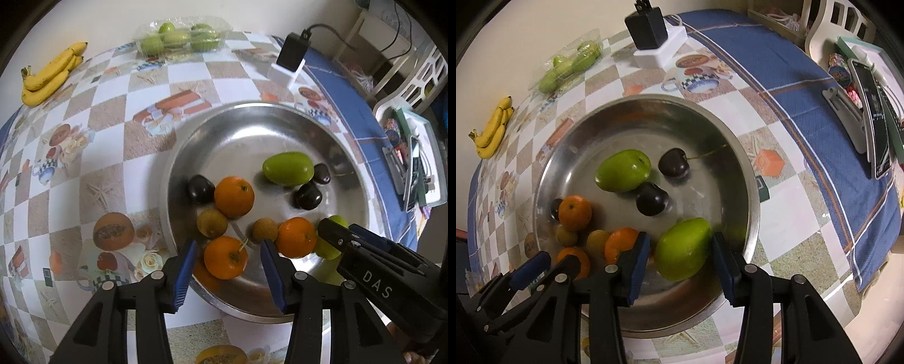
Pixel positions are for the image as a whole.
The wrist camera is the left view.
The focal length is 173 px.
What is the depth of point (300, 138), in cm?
20.2
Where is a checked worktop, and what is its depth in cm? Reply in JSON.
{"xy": [84, 156], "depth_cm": 16.1}
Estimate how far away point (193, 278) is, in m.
0.118
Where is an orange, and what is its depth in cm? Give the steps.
Pixel: (225, 257)
Edge pixels: (203, 258), (248, 258)
Size in the image = 248 − 203 = 45 px
Actual size ≈ 3.6 cm
Depth = focal length × actual size / size in the image = 173 × 3.6 / 45 = 13.8 cm
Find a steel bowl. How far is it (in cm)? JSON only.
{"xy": [350, 156], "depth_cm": 17.9}
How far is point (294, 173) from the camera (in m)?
0.159
